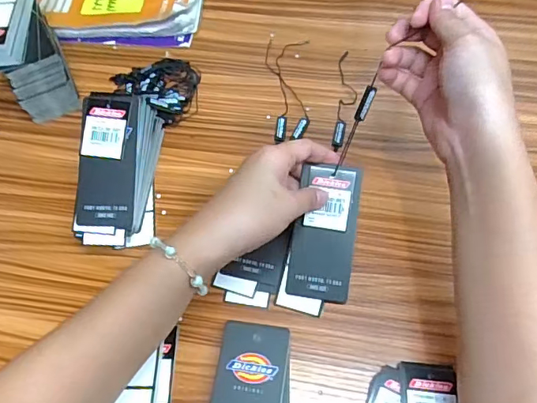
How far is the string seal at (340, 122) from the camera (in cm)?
47.0
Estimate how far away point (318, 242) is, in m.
0.381
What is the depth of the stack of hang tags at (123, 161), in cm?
40.4
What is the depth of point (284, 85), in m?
0.482
